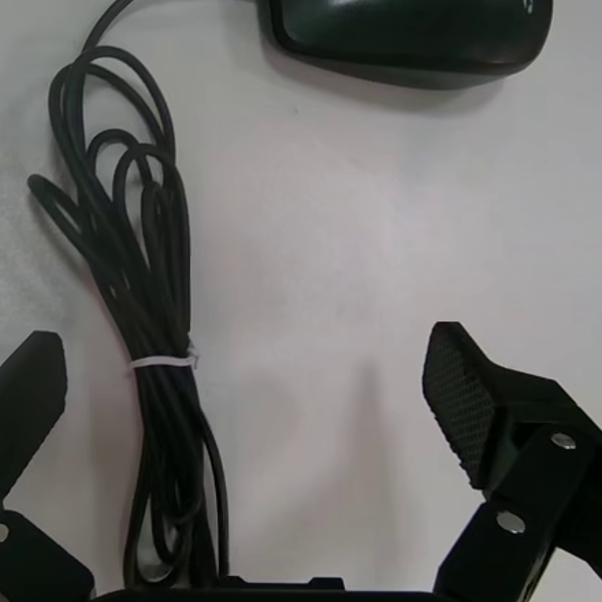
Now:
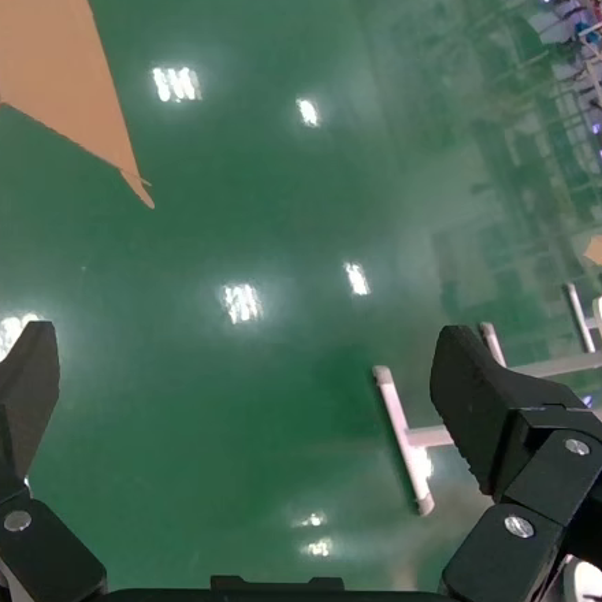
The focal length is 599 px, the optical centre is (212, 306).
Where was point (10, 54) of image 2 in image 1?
out of view
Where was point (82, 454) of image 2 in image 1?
hidden
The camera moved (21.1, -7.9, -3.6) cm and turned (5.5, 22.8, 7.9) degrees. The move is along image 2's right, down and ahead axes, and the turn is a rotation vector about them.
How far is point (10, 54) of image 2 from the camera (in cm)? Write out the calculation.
In image 1: out of view, so can't triangulate
Estimated depth ≈ 40.8 cm
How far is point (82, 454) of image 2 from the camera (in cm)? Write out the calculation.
In image 1: hidden, so can't triangulate
Estimated depth ≈ 121.0 cm
